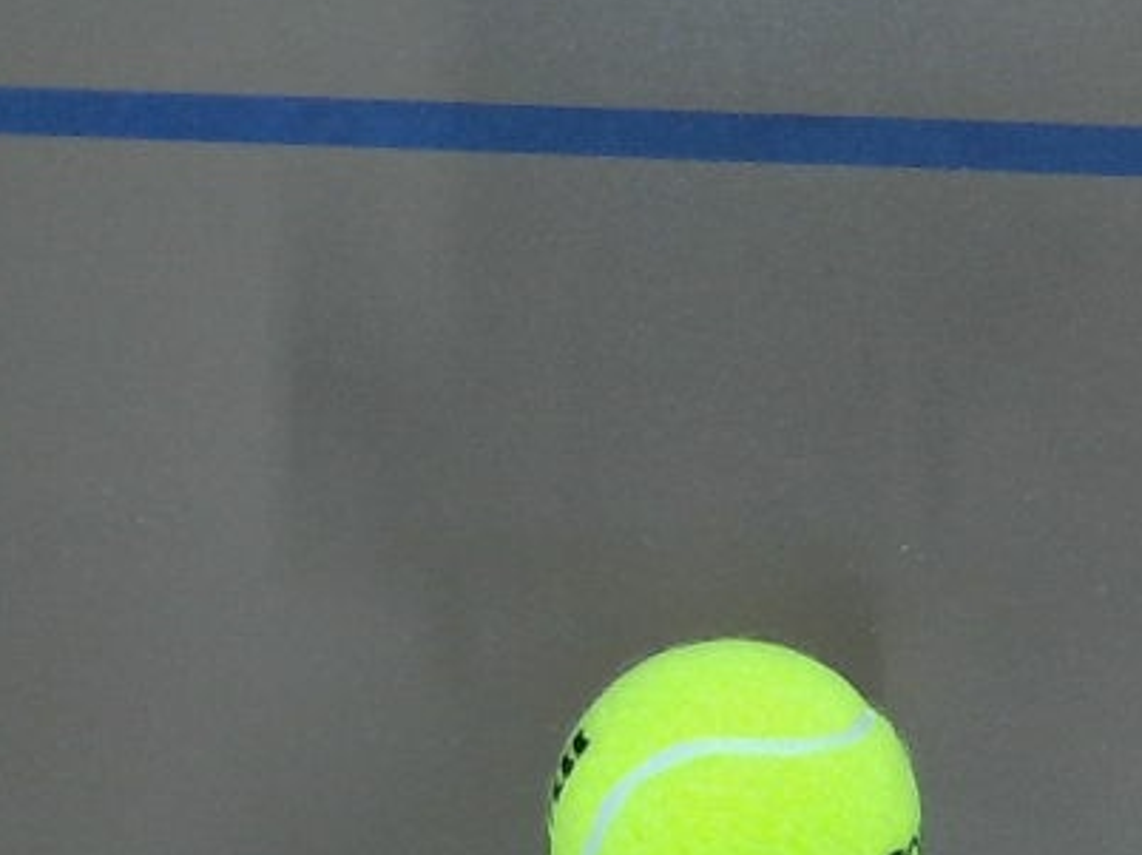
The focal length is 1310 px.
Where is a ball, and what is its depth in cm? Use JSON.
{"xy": [734, 819], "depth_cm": 20.9}
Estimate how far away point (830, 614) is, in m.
0.273
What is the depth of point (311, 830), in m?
0.279
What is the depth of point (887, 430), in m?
0.272
